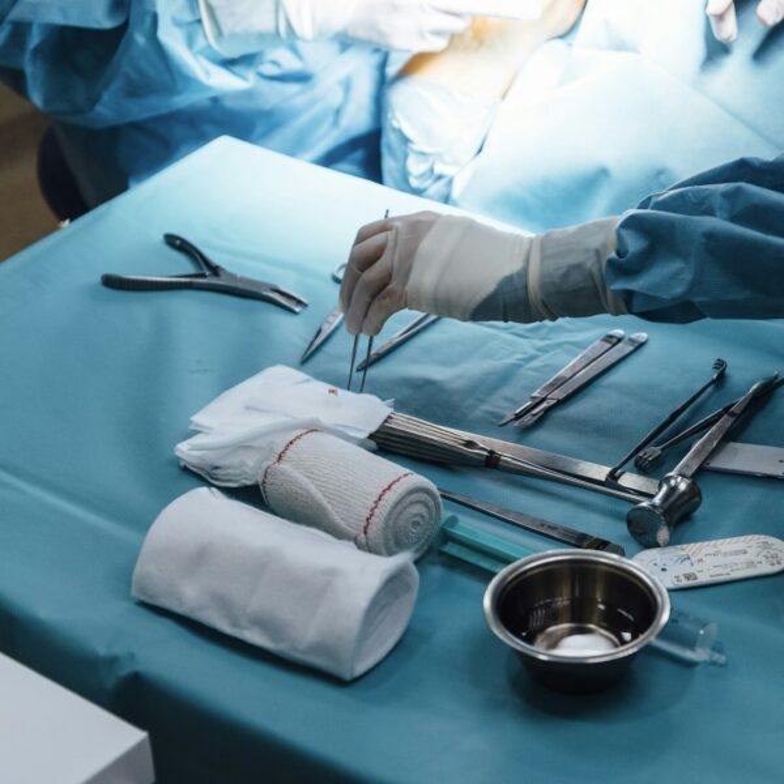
distance camera the small stainless steel bowl
Round it. Write numbers in words. thirty-nine inches
distance camera the metal surgical instrument at pixel [476, 455]
Round it. Write numbers in words. forty-four inches
distance camera the forceps at pixel [205, 281]
Round it. Write numbers in words. fifty-two inches
